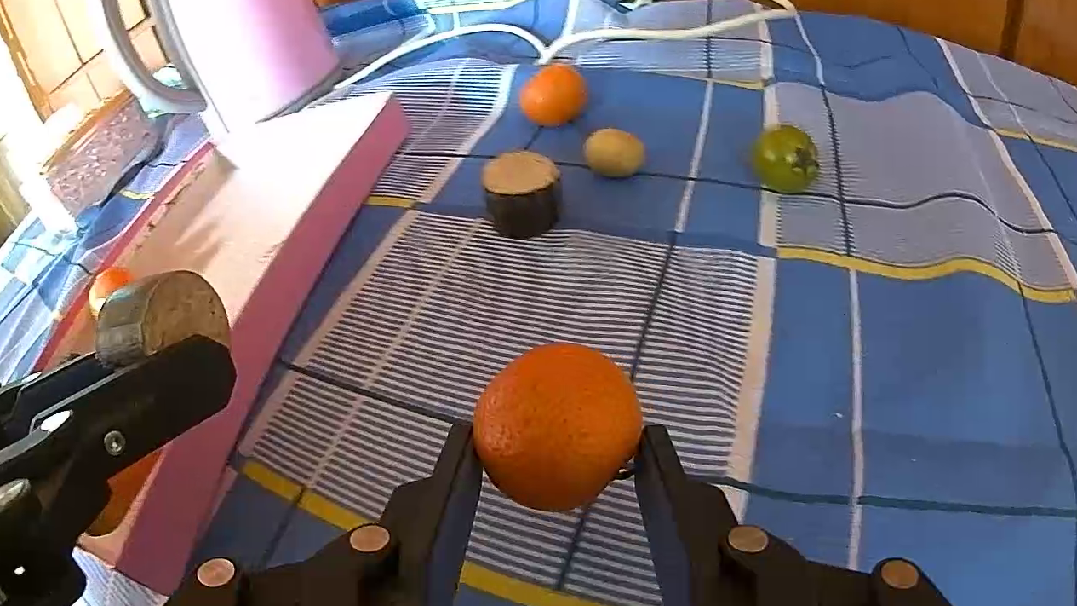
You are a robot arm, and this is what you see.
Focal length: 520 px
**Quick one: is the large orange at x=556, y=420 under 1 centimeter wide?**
no

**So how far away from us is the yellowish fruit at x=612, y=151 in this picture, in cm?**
25.2 centimeters

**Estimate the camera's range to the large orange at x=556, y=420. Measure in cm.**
10.2 centimeters

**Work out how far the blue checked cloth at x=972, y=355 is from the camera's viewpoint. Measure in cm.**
15.3 centimeters

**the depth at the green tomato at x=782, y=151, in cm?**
22.1 centimeters

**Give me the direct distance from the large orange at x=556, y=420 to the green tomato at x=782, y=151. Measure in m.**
0.184 meters

